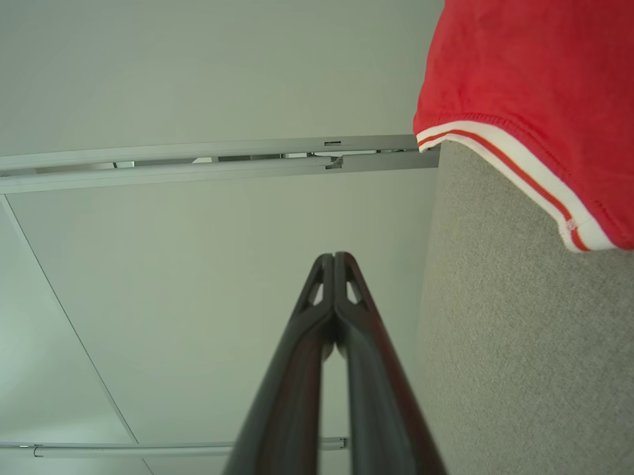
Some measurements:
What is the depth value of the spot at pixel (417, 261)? about 762 mm
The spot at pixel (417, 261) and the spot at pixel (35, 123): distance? about 844 mm
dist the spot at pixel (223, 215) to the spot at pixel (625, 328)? about 676 mm
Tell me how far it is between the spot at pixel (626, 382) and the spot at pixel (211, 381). about 971 mm
